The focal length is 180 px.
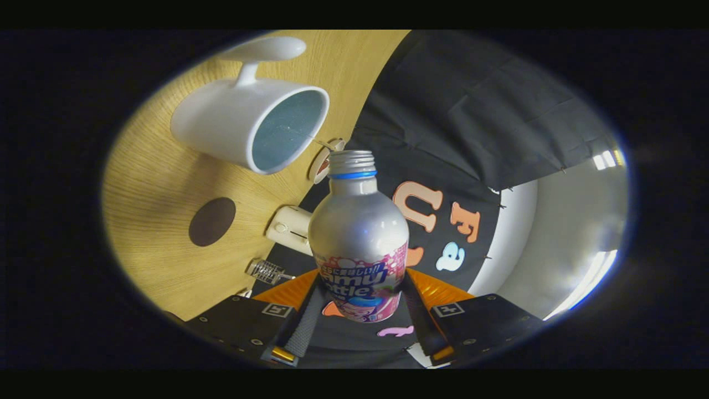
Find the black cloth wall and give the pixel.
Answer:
(471, 111)

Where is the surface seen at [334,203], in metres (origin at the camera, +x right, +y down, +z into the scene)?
(-0.014, 0.000, 0.101)

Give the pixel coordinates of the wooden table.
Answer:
[155, 183]

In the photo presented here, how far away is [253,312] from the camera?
0.198 feet

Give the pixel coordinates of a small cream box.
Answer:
[290, 228]

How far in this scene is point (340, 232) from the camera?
94 millimetres

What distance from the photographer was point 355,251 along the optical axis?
0.093m

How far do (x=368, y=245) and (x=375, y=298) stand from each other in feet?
0.186

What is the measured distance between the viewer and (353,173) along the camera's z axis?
3.75 inches

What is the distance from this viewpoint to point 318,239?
10.1 cm

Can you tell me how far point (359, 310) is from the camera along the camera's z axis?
4.56 inches

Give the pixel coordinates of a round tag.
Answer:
(323, 160)

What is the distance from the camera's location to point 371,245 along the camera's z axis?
93mm

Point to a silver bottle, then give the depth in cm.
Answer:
(358,233), 9.3 cm

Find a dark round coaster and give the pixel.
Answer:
[212, 221]

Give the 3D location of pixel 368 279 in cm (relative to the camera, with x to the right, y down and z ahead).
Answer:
(0.6, 5.4, 10.1)

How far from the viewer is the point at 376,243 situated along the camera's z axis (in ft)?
0.308
